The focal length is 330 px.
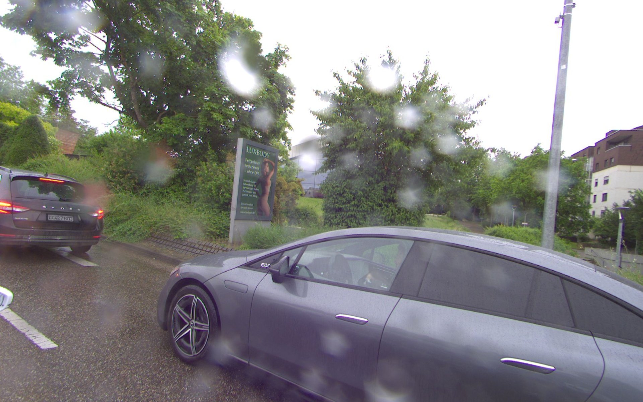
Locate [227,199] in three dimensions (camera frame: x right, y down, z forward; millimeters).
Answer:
(-2797, -288, 9675)

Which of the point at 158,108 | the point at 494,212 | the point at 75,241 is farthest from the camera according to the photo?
the point at 494,212

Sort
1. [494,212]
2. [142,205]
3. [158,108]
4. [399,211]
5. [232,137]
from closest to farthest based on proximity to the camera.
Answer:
[399,211], [142,205], [232,137], [158,108], [494,212]

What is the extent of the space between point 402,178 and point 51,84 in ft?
49.6

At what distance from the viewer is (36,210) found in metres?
5.39

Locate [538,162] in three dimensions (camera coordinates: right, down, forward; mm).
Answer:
(24729, -5249, 38016)

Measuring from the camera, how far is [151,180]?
10748 mm

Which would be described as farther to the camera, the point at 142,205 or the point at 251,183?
the point at 142,205

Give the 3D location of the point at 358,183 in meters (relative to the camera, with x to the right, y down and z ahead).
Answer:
(0.79, -0.57, 7.38)

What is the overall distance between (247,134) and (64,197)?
5.75m

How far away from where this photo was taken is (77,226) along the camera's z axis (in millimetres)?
5865

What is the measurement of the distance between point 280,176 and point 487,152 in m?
6.20

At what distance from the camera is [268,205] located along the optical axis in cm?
908

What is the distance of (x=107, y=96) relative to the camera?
49.6 feet

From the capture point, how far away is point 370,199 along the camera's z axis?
7.25 meters

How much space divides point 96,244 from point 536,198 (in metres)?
42.7

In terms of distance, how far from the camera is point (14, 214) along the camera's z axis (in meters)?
5.25

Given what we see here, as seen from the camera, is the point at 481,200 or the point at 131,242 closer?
the point at 131,242

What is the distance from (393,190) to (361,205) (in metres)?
0.80

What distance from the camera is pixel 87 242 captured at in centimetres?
602

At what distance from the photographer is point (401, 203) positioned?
24.8ft

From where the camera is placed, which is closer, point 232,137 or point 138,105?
point 232,137

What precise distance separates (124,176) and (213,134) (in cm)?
340
